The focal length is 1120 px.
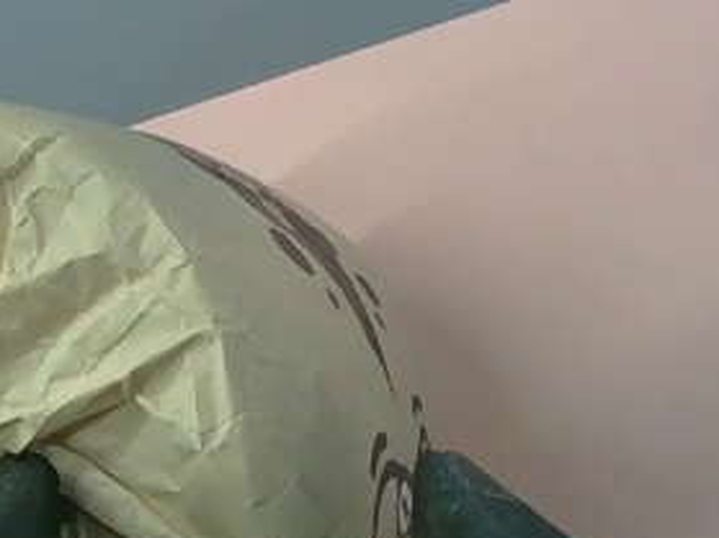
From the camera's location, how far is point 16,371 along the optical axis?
0.127m

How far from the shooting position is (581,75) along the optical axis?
285 millimetres

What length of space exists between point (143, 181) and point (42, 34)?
1.158 feet

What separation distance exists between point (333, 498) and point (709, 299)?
0.412ft

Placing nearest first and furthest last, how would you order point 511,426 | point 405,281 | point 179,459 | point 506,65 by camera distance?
point 179,459
point 511,426
point 405,281
point 506,65

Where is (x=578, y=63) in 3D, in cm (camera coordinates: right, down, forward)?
(5.4, -5.1, 28.8)

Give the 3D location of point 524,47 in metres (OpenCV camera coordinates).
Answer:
(0.042, -0.057, 0.301)

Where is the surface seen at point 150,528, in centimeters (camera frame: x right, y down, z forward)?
(-2.4, 2.9, 12.4)

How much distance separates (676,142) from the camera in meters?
0.260

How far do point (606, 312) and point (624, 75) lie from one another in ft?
0.220

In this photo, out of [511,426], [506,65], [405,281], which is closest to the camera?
[511,426]

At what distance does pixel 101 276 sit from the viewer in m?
0.128

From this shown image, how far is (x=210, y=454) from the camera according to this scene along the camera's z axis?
123 mm

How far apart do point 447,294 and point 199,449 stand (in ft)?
0.484

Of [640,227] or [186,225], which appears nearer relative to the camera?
[186,225]

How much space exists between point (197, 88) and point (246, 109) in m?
0.165

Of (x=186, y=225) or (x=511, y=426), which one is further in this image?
(x=511, y=426)

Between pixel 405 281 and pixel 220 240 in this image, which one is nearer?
pixel 220 240

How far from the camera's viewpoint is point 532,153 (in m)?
0.278

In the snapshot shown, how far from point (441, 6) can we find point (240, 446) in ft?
1.335

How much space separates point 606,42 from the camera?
288 millimetres

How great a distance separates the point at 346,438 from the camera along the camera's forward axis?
0.466ft

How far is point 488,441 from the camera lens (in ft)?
0.782
